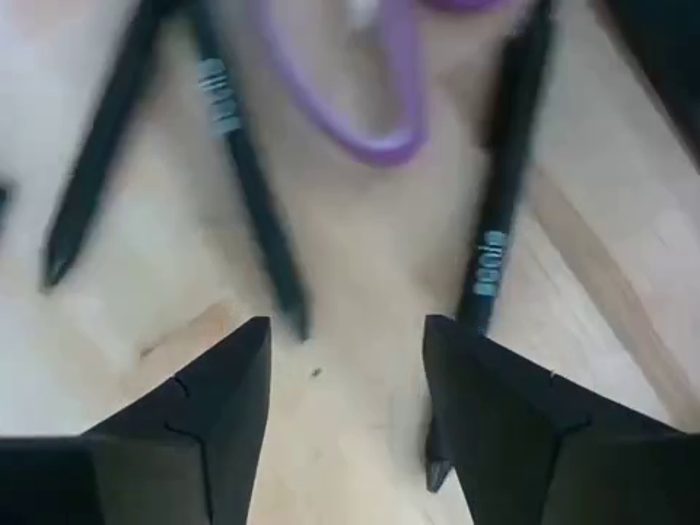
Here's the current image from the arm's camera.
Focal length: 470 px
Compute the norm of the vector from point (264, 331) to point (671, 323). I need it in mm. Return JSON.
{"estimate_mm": 125}
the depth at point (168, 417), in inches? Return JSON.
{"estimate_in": 2.4}
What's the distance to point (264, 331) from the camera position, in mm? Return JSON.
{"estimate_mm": 96}
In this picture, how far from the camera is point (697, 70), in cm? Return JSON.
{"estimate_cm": 13.7}
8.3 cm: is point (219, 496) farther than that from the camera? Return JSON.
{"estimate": false}
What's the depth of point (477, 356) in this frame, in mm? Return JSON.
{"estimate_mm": 84}
